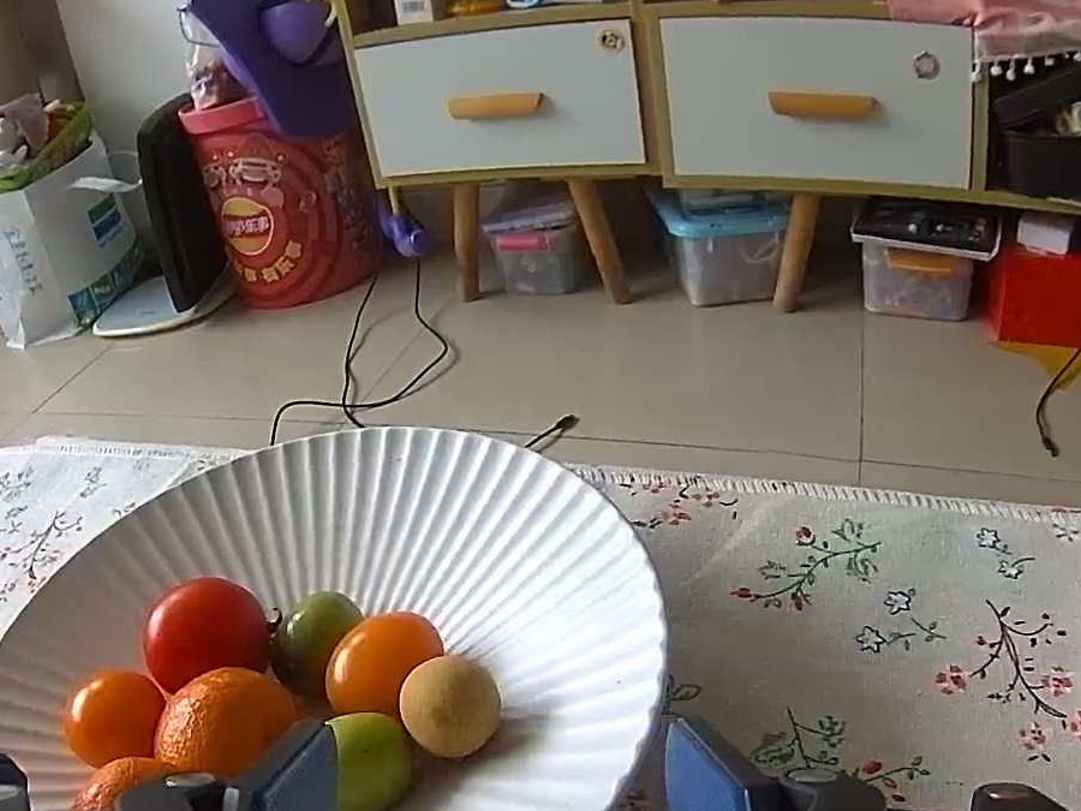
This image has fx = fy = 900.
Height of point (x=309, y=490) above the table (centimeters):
3.2
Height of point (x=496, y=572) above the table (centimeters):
2.5
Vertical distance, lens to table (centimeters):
20.6
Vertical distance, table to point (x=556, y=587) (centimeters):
3.1
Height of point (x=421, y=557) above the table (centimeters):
2.2
